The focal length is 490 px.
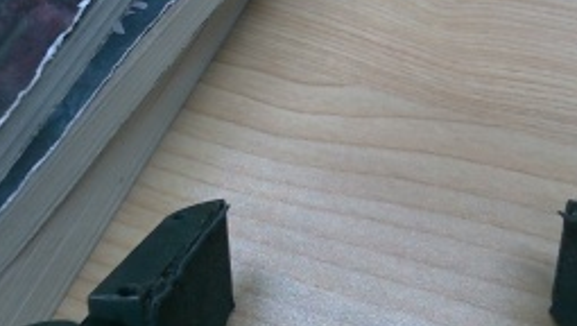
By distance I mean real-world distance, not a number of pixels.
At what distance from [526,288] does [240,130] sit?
8.0 centimetres

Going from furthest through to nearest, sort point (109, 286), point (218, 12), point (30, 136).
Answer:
point (218, 12)
point (30, 136)
point (109, 286)

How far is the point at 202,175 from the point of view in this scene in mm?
126

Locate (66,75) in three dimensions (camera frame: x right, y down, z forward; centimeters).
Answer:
(-4.3, -1.7, 10.6)

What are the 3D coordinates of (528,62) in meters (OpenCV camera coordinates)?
(0.068, -0.029, 0.135)

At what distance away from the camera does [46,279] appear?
4.16 inches

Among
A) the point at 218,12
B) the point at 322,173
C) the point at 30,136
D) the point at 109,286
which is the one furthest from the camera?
the point at 218,12

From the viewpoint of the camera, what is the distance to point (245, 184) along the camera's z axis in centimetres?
12.3

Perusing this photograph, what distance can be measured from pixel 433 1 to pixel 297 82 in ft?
0.173

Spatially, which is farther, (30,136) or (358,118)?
(358,118)

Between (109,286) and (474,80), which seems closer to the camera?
(109,286)

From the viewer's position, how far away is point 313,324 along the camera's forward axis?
0.102m

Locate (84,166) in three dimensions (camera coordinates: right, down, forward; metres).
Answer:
(-0.041, 0.001, 0.106)

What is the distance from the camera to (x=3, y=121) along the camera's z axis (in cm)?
9.4

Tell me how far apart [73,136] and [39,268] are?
0.027 metres

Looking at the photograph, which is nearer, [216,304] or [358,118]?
[216,304]

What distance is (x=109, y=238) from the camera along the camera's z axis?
11.9cm

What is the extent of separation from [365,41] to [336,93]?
2.2cm

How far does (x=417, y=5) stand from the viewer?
152 mm

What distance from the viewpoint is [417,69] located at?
0.452 feet

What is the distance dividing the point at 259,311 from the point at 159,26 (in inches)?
2.62

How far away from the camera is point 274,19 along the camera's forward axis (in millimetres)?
155

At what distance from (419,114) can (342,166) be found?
26 mm
